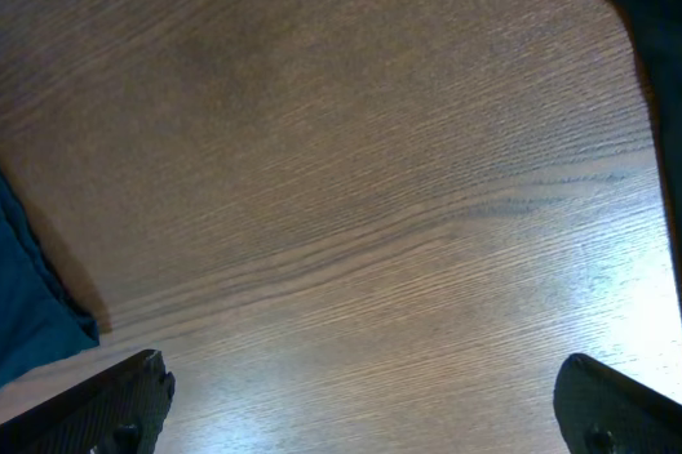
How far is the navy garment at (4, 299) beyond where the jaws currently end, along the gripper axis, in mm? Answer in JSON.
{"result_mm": 189}
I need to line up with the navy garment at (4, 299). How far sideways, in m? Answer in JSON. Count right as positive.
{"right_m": -0.274}
